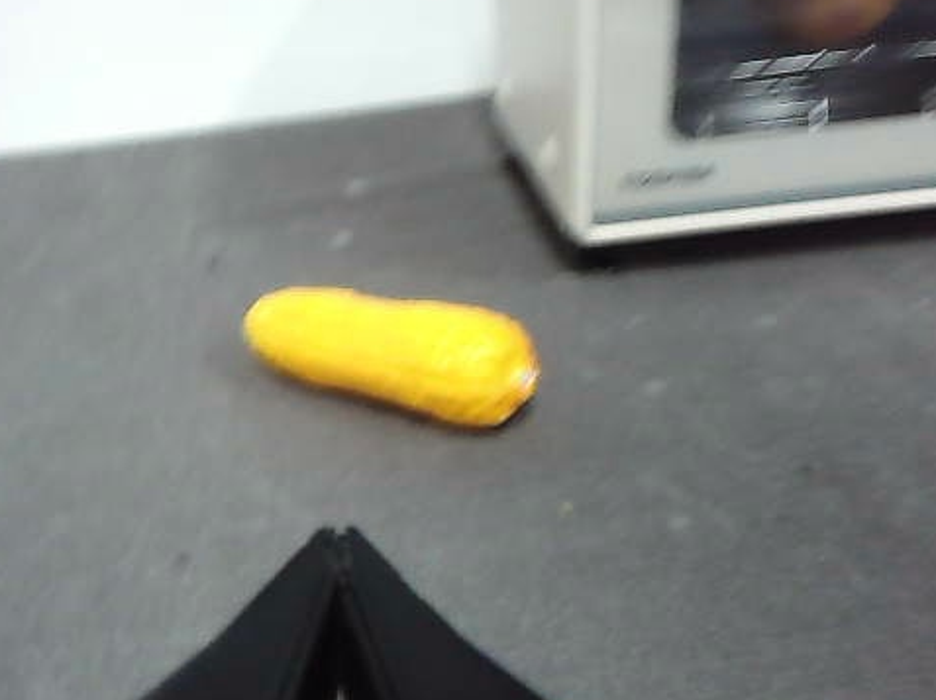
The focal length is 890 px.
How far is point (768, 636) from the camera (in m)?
0.257
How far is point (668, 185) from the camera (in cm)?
41.4
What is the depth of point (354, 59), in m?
0.744
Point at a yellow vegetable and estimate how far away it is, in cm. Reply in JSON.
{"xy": [460, 365], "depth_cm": 33.2}
